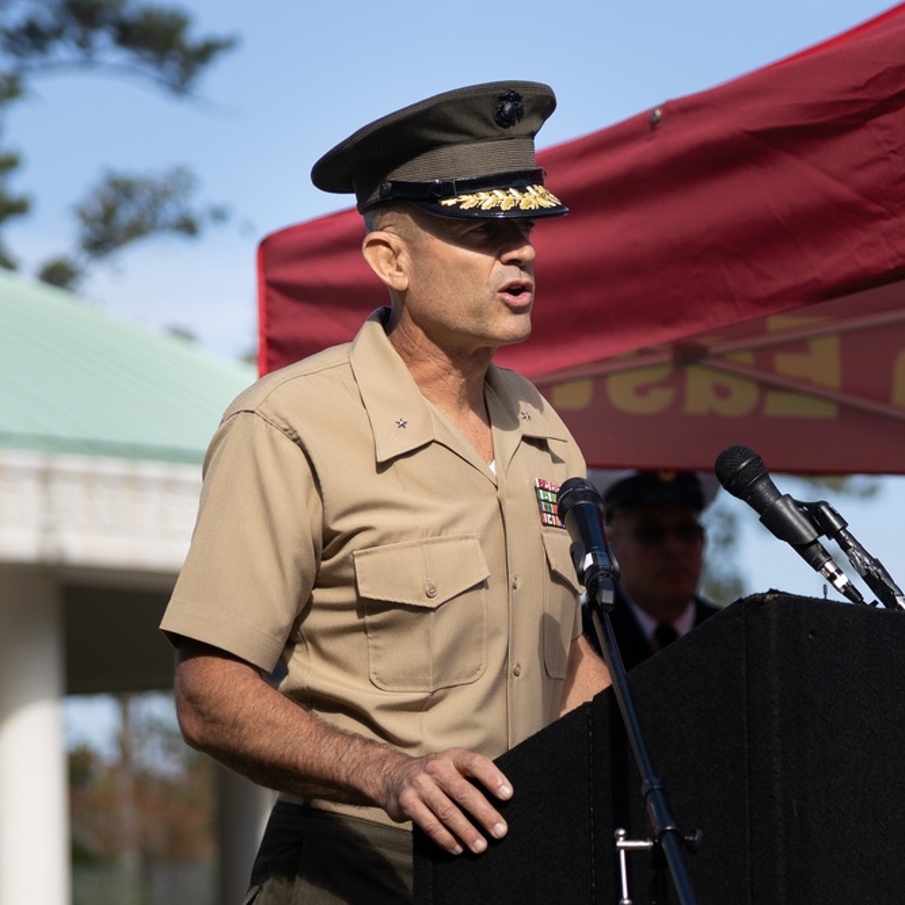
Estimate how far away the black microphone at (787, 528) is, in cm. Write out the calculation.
Edge pixels: (718, 456), (865, 603)
Physical size parallel to the image plane ≈ 26.9 cm
Apparent size = √((865 − 718)² + (603 − 456)²) = 208 px
Focal length ≈ 3650 px
Distance = focal length × physical size ÷ apparent size = 3650 × 26.9 ÷ 208 = 472.0 cm
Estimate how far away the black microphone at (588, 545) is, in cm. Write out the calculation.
Edge pixels: (572, 478), (607, 612)
Physical size parallel to the image plane ≈ 16.9 cm
Apparent size = √((607 − 572)² + (612 − 478)²) = 138 px
Distance = focal length × physical size ÷ apparent size = 3650 × 16.9 ÷ 138 = 447.0 cm
